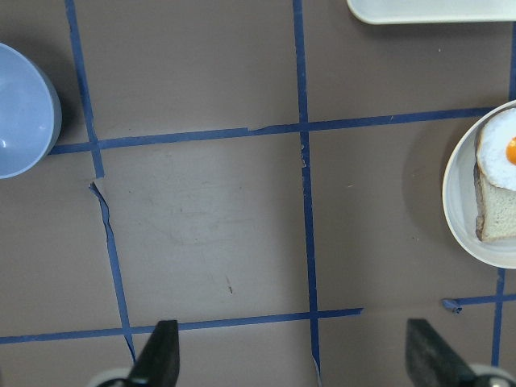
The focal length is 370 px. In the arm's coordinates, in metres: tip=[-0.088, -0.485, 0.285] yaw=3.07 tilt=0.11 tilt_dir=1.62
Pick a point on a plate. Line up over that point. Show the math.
Plate: at (459, 199)
Going straight down, the gripper lands at: (267, 192)
Gap right in the picture ~ 0.225 m
Gap up in the picture ~ -0.010 m
Picture right, in the arm's axes = (cos(yaw), sin(yaw)) = (cos(3.07), sin(3.07)) = (-0.997, 0.072)
Picture up, in the arm's axes = (-sin(yaw), cos(yaw)) = (-0.072, -0.997)
Move = gap right * picture right + gap up * picture up = 0.225 * (-0.997, 0.072) + (-0.010) * (-0.072, -0.997) = (-0.224, 0.026) m
New position = tip + move = (-0.088, -0.485) + (-0.224, 0.026) = (-0.312, -0.459) m
Length of the move = sqrt((-0.224)**2 + 0.026**2) = 0.226 m
Lined up before the move (within 0.02 m)? 0.226 >= 0.02, so no
